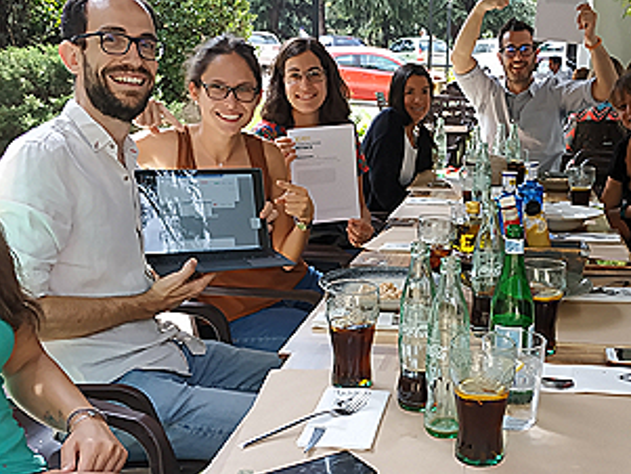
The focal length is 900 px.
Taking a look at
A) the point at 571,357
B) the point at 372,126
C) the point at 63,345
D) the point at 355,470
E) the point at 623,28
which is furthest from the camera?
the point at 623,28

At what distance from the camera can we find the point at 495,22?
1232 inches

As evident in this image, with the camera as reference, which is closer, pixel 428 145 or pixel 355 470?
pixel 355 470

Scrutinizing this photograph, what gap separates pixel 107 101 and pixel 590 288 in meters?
1.45

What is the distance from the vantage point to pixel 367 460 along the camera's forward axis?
1.45 m

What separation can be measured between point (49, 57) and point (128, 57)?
6.56 meters

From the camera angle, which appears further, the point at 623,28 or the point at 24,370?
the point at 623,28

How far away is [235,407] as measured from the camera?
2.27m

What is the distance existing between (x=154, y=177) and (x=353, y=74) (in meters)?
16.1

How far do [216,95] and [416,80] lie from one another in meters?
2.24

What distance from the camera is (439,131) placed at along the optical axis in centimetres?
593

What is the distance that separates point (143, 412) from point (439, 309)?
2.64 ft

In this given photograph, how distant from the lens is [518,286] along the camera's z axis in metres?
2.10

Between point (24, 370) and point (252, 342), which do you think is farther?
point (252, 342)

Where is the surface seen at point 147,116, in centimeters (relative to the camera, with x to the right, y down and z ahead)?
(-61, -44, 347)

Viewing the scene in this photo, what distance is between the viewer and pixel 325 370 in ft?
6.21

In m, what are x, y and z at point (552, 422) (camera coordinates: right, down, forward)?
(0.43, 0.34, 1.59)

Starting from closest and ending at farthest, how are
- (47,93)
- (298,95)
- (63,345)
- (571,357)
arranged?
1. (571,357)
2. (63,345)
3. (298,95)
4. (47,93)

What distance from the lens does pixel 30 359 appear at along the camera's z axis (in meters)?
2.02

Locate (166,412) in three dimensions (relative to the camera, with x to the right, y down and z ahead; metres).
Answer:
(-0.36, 0.43, 2.27)

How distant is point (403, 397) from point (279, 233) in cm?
172

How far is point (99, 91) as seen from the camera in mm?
2578

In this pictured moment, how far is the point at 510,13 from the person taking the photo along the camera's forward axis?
3111 centimetres
